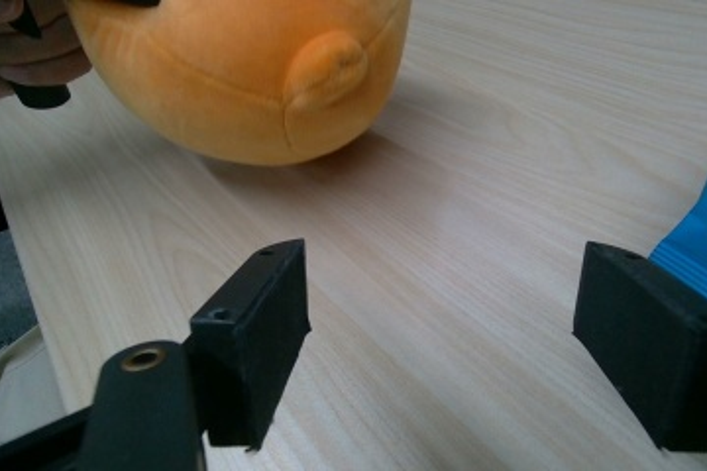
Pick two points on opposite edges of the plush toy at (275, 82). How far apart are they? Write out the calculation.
Real size ≈ 12.2 cm
Edge pixels: (107, 82), (393, 82)
Size in the image = 393 - 107 = 286 px
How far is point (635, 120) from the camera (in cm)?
22.0
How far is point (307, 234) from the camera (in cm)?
20.8
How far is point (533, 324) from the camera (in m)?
0.156
